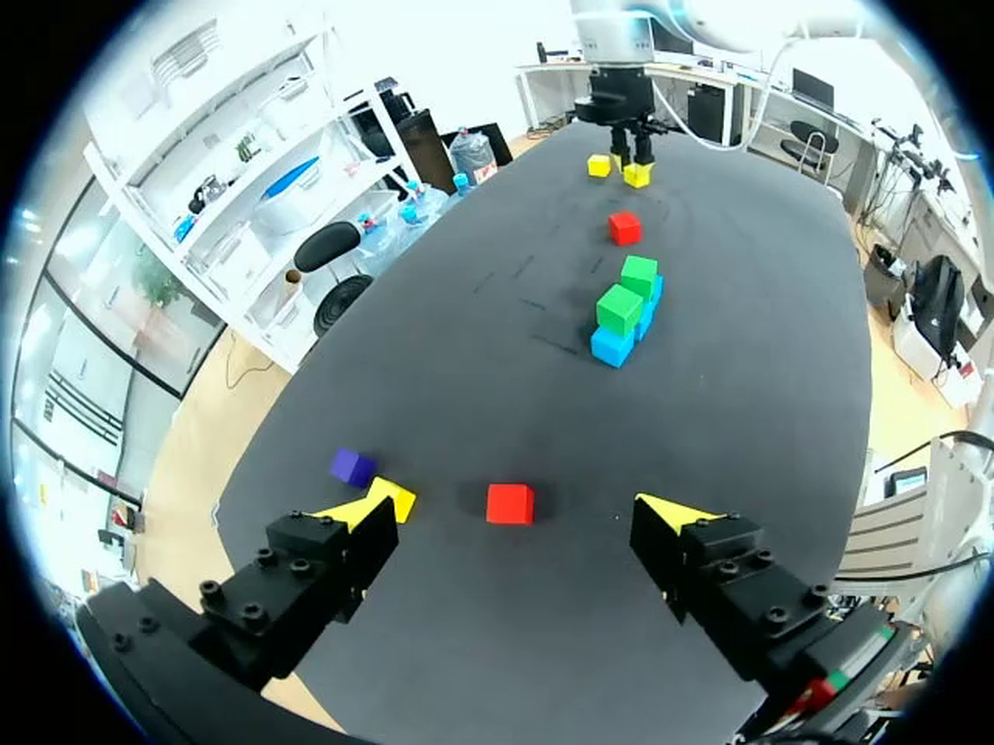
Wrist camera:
What would you say the width of the red cube @ x=508, y=500 is?
A: 5.1 centimeters
B: 7.7 centimeters
C: 11.7 centimeters
D: 3.4 centimeters
D

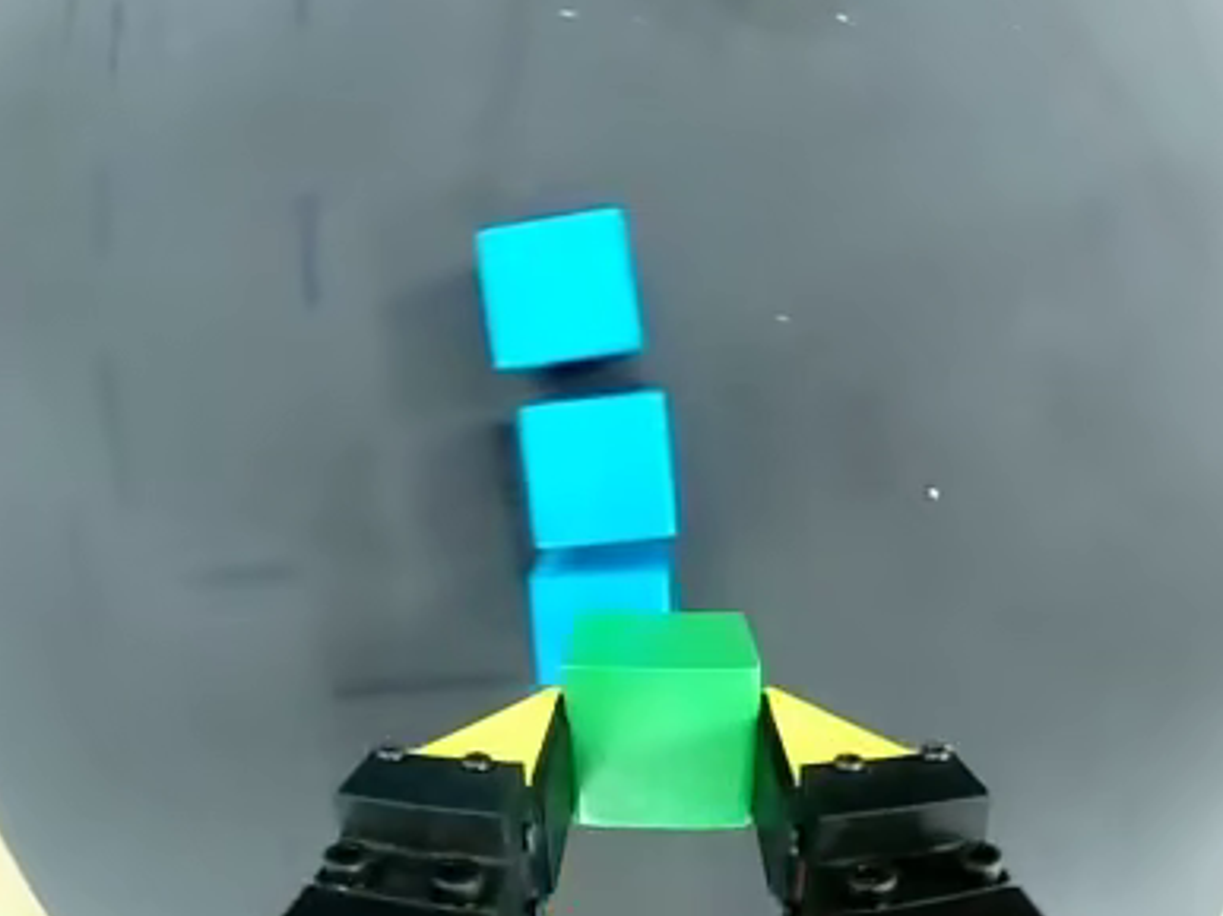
What would you say the width of the blue cube @ x=556, y=274 is?
A: 8.1 centimeters
B: 5.1 centimeters
C: 3.2 centimeters
C

